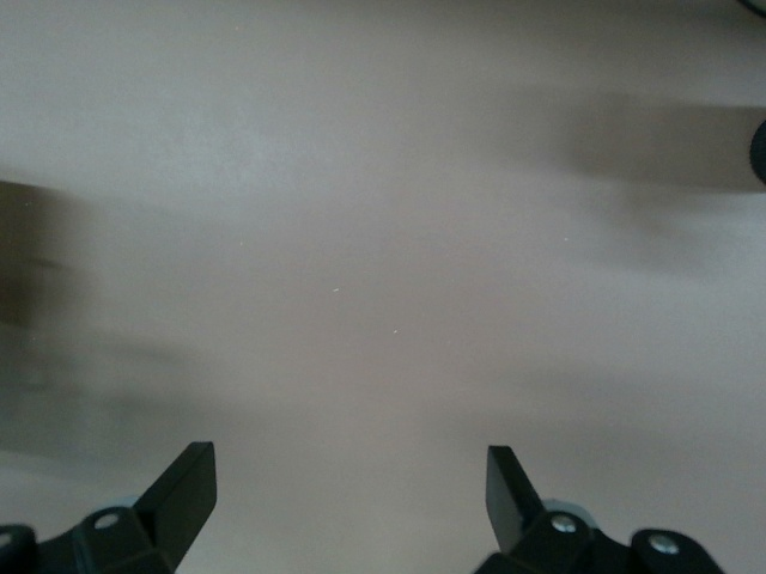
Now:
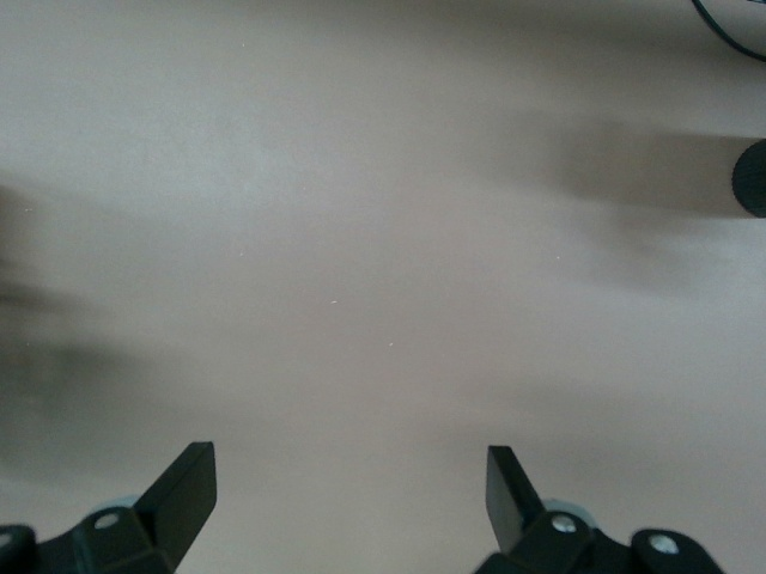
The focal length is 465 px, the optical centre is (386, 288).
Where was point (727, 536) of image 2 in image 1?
[745, 522]
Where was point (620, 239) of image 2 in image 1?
[631, 219]
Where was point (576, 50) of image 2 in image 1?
[582, 21]
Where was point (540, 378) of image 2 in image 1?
[549, 363]
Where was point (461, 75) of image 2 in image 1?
[461, 52]
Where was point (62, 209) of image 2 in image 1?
[62, 203]
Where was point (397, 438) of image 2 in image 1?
[404, 426]
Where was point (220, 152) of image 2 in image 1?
[217, 140]
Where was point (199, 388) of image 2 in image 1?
[203, 379]
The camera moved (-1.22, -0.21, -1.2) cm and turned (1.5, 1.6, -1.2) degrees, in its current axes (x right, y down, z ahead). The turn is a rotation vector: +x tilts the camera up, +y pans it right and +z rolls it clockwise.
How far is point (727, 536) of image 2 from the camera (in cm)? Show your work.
In image 1: (745, 522)
Lens distortion: small
With the camera's turn undone = (745, 522) rotated by (-1.5, -1.6, 1.2) degrees = (724, 540)
Disparity in y = 540 - 536 = 4 px, too small to triangulate
Estimated depth: about 59.3 cm
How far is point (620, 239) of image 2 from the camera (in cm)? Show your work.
In image 1: (631, 219)
Lens distortion: small
With the camera's turn undone = (631, 219) rotated by (-1.5, -1.6, 1.2) degrees = (615, 237)
Disparity in x = 615 - 620 = -5 px, too small to triangulate
Estimated depth: about 56.7 cm
